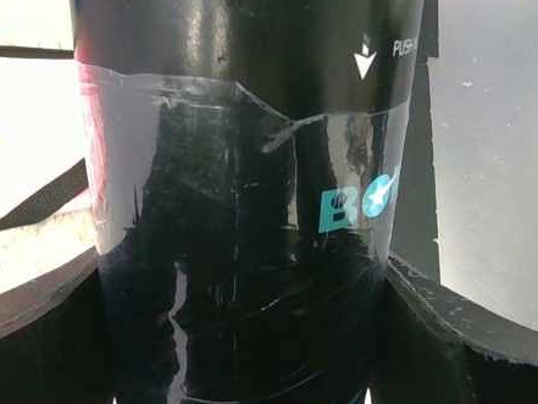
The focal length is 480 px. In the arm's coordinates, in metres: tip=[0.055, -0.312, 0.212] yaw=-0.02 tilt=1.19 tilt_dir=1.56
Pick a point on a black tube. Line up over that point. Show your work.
Black tube: at (234, 111)
Going straight down, the gripper lands at: (248, 244)
Offset right in the picture: about 0.003 m
Offset up in the picture: about 0.002 m
Picture right, in the arm's axes = (cos(yaw), sin(yaw)) = (cos(-0.02), sin(-0.02)) = (1.000, -0.020)
Picture up, in the arm's axes = (-sin(yaw), cos(yaw)) = (0.020, 1.000)
Move = offset right * picture right + offset up * picture up = 0.003 * (1.000, -0.020) + 0.002 * (0.020, 1.000) = (0.003, 0.002) m
New position = tip + move = (0.055, -0.312) + (0.003, 0.002) = (0.058, -0.310) m
Length of the move = sqrt(0.003^2 + 0.002^2) = 0.004 m
Lined up before the move (within 0.02 m)? 0.004 < 0.02, so yes
